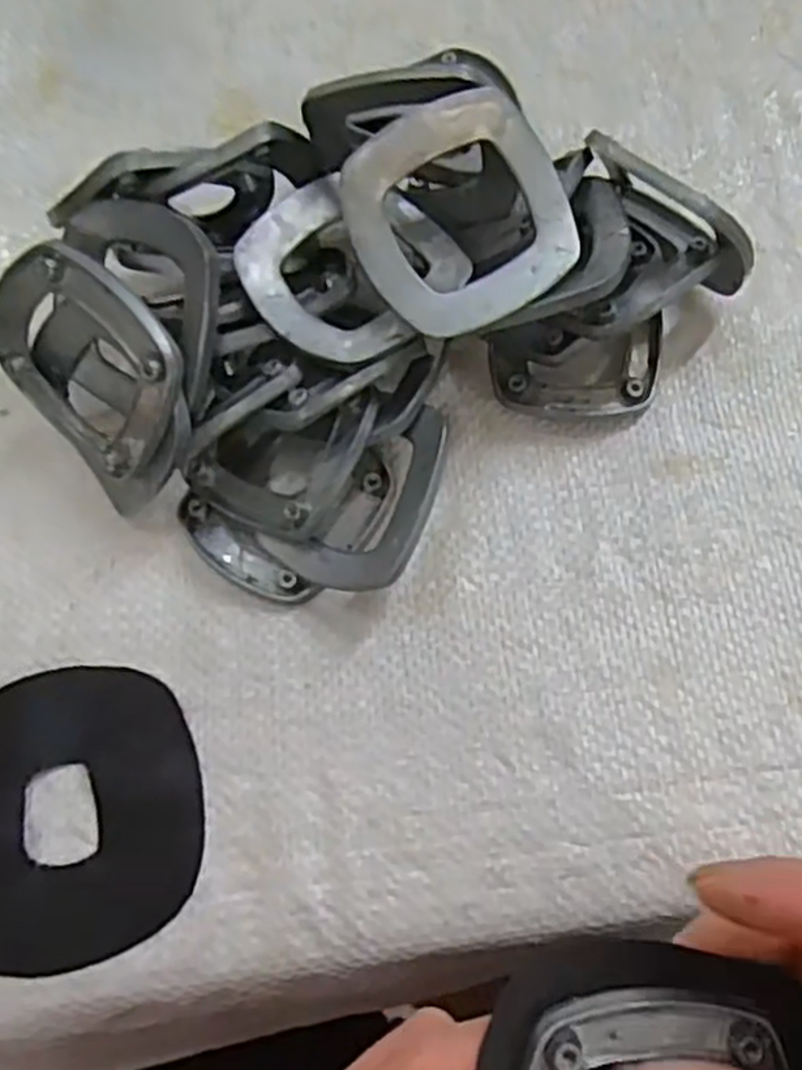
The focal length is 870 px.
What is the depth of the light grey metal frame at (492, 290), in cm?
24.2
